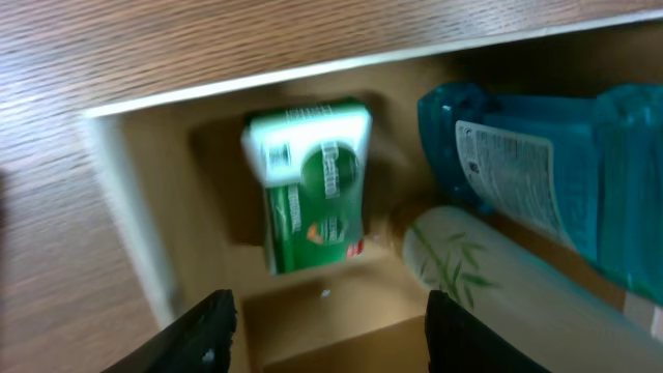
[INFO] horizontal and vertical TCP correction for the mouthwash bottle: 8cm to the right, 3cm up
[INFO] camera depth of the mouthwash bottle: 12cm
